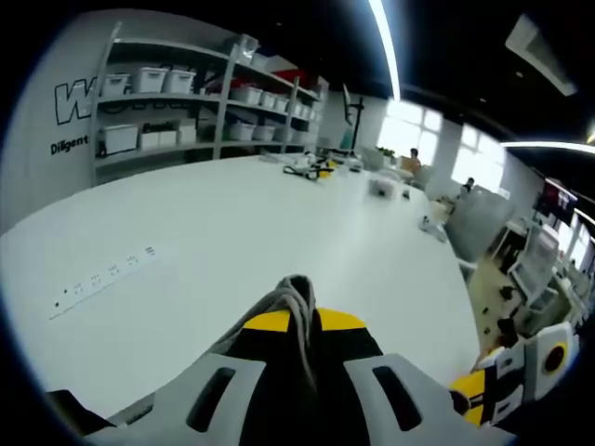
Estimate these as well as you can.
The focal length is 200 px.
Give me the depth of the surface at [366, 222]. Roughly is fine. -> 2 feet
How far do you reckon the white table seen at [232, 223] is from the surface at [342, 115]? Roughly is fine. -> 19 feet
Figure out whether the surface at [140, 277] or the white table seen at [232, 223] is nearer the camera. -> the surface at [140, 277]
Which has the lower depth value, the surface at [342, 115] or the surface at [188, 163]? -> the surface at [188, 163]
